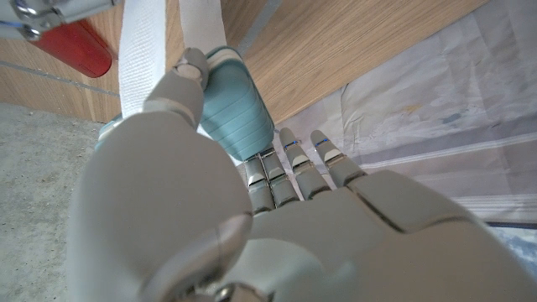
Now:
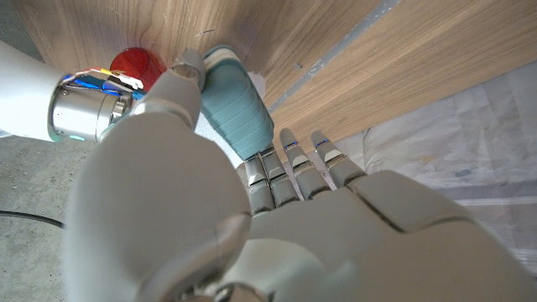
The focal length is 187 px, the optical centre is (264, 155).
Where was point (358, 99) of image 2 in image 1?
[334, 43]
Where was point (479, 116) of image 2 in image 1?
[470, 50]
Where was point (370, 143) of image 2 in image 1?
[349, 100]
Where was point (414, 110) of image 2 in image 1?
[396, 55]
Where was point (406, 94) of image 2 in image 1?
[388, 32]
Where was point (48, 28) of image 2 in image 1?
out of view
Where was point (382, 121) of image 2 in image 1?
[361, 72]
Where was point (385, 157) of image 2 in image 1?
[365, 113]
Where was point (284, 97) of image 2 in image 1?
[245, 45]
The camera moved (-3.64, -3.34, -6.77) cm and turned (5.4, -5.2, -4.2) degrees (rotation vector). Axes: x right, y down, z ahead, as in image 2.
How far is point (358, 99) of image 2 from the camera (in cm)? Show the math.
In image 1: (334, 43)
Lens distortion: small, but non-square pixels can throw off triangulation
Depth by eye ≈ 42.3 cm
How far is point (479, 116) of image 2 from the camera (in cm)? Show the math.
In image 1: (470, 50)
Lens distortion: small, but non-square pixels can throw off triangulation
Depth by eye ≈ 34.2 cm
